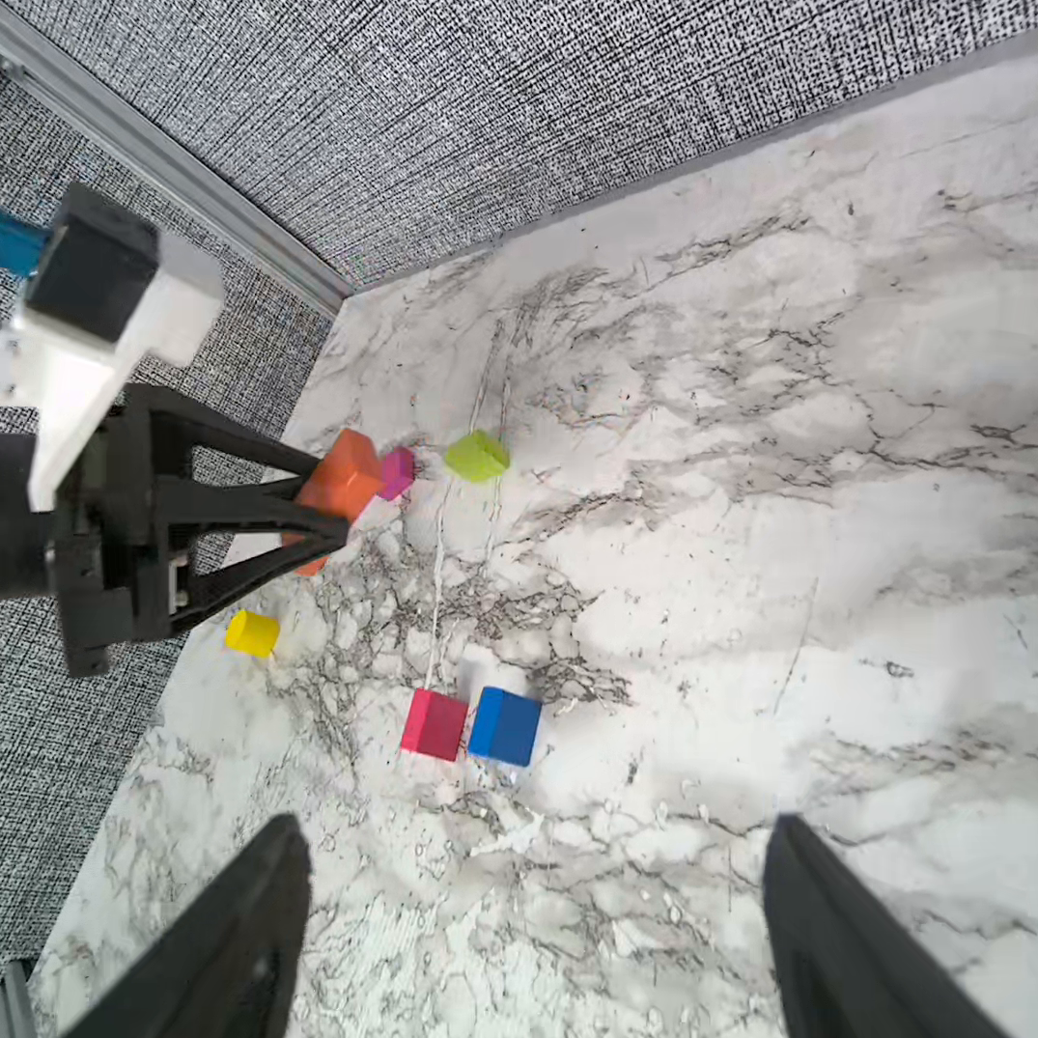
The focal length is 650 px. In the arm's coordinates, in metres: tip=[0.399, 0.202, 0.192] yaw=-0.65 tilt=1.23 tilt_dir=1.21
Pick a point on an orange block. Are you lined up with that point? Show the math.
Orange block: pixel (343, 485)
Spot straight below the gripper: (888, 937)
Gap right in the picture ≈ -0.132 m
Gap up in the picture ≈ 0.150 m
Picture right, in the arm's axes = (cos(yaw), sin(yaw)) = (cos(-0.65), sin(-0.65)) = (0.796, -0.605)
Picture up, in the arm's axes = (-sin(yaw), cos(yaw)) = (0.605, 0.796)
Move = gap right * picture right + gap up * picture up = -0.132 * (0.796, -0.605) + 0.150 * (0.605, 0.796) = (-0.014, 0.199) m
New position = tip + move = (0.399, 0.202) + (-0.014, 0.199) = (0.385, 0.401) m
Length of the move = sqrt((-0.014)^2 + 0.199^2) = 0.199 m
Lined up (within 0.02 m)? 0.199 >= 0.02, so no
